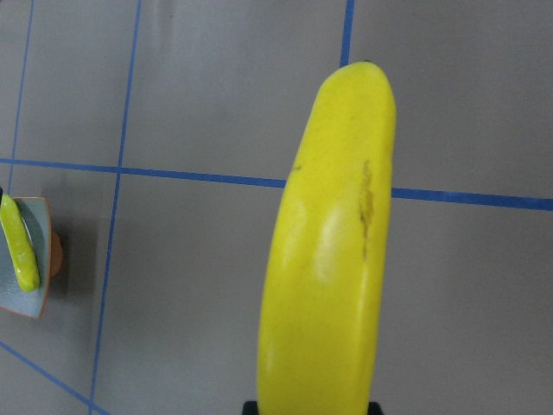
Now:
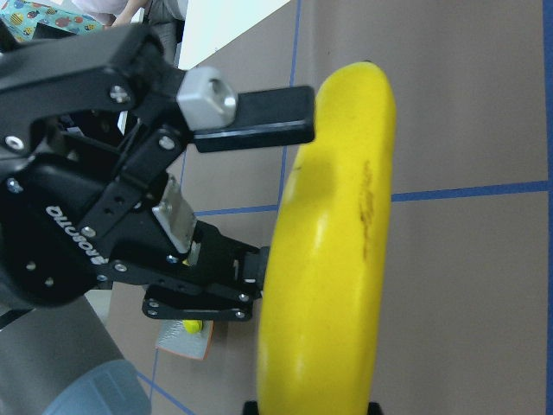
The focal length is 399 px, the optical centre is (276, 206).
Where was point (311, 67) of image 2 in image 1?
[155, 26]
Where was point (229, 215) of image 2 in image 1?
[68, 170]
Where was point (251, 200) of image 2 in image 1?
[91, 157]
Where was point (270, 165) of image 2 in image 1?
[112, 124]
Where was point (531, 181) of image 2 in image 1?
hidden
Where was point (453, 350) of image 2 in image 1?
hidden
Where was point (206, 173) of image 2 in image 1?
[42, 119]
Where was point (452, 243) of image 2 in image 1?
hidden
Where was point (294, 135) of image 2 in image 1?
moved
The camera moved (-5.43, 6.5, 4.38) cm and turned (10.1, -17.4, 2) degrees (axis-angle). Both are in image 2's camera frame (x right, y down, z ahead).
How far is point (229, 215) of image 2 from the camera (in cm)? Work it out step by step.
Match in image 1: (68, 170)
Lens distortion: small
Without the rotation = (68, 170) rotated by (-10.1, 17.4, -2) degrees = (205, 246)
Parallax in y = 246 - 215 = 31 px
Pixels from centre = 246 - 206 = 40 px
Depth = (focal length · move down - pixels from centre · move ahead) / parallax = (399 · 6.5 - 40 · 4.38) / 31 = (2593.5 - 175.2) / 31 = 2418.3 / 31 = 78.0 cm
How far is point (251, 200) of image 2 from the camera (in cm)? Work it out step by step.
Match in image 1: (91, 157)
Lens distortion: small
Without the rotation = (91, 157) rotated by (-10.1, 17.4, -2) degrees = (224, 233)
Parallax in y = 233 - 200 = 33 px
Pixels from centre = 233 - 206 = 27 px
Depth = (focal length · move down - pixels from centre · move ahead) / parallax = (399 · 6.5 - 27 · 4.38) / 33 = (2593.5 - 118.26) / 33 = 2475.24 / 33 = 75.0 cm
